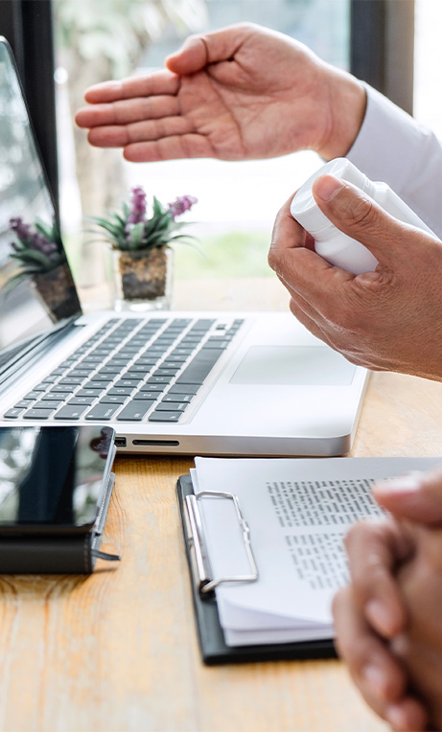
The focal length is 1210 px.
What is the distance between the spot at column 287, row 243 and the laptop keyboard at column 131, row 372, measured point to point? No need to be exact.
=> ~174 millimetres
Which is closer: the laptop keyboard, the glass plant pot at column 143, row 279?
=> The laptop keyboard
Q: distance between the white plastic bottle at column 335, row 237 and the spot at column 151, row 507? No need to be exact.
=> ~223 millimetres
Find the depth of the spot at column 227, row 423. No need to be exact.
=> ~839 millimetres
The spot at column 407, row 166 and the white plastic bottle at column 335, row 237: which one is nearer to the camera?
=> The white plastic bottle at column 335, row 237
How far away does the spot at column 151, row 507 sit from the point where this was shot? No need to be exact.
=> ~771 millimetres
For this image, determine the depth of the spot at column 287, row 243. No need to be exact.
=> ~870 millimetres
